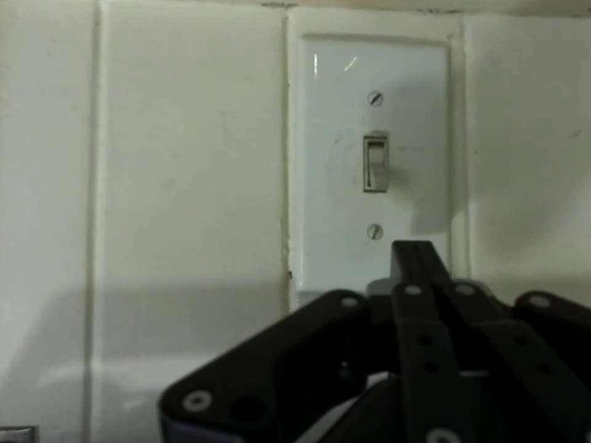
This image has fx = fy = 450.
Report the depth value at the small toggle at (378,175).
Around 19.9 cm.
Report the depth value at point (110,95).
Around 20.4 cm.
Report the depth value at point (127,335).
Around 19.7 cm.
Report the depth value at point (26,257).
Around 19.8 cm.
